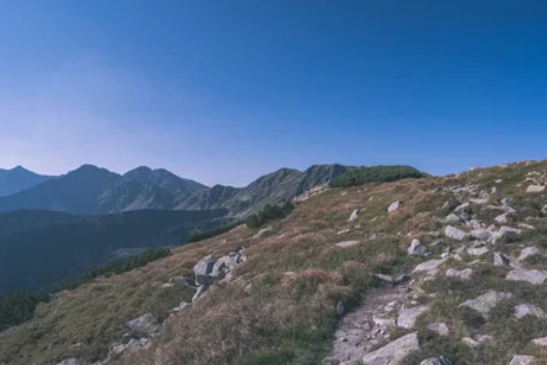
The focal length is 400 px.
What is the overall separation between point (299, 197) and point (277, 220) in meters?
17.8

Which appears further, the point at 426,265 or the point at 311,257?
the point at 311,257

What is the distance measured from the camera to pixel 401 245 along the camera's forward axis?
16658 mm

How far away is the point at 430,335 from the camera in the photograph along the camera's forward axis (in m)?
9.33

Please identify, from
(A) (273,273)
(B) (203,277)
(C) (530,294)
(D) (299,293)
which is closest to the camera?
(C) (530,294)

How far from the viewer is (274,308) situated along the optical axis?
41.1ft

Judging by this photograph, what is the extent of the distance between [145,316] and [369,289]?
986 cm

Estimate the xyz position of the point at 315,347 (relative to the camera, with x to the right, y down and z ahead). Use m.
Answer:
(1.13, 4.41, 10.26)

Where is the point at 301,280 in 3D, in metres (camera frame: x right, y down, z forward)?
(1.03, 3.57, 14.09)

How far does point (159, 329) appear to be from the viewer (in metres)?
16.0

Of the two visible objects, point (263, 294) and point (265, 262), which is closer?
point (263, 294)

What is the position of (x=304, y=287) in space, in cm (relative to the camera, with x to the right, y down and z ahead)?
(110, 373, 1373)

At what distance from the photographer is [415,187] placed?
2989 centimetres

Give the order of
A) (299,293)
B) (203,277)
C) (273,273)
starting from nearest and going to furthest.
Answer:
(299,293)
(273,273)
(203,277)

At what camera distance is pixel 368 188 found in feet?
134

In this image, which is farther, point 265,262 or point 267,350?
point 265,262

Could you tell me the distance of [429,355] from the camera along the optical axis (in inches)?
336

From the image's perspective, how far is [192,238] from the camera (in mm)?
43684

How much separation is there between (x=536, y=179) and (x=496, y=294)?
1762 cm

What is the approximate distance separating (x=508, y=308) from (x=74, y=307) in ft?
72.4

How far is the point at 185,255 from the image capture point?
1143 inches

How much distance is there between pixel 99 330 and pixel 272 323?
9.39m

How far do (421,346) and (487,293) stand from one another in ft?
10.4
